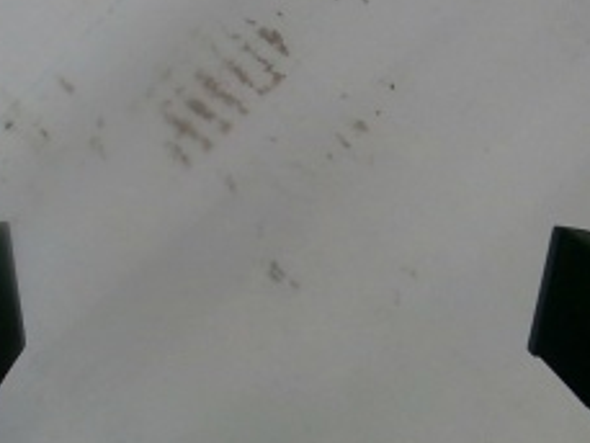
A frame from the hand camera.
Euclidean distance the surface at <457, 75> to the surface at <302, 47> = 70 millimetres.
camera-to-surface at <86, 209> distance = 242 millimetres.
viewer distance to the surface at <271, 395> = 250 millimetres.
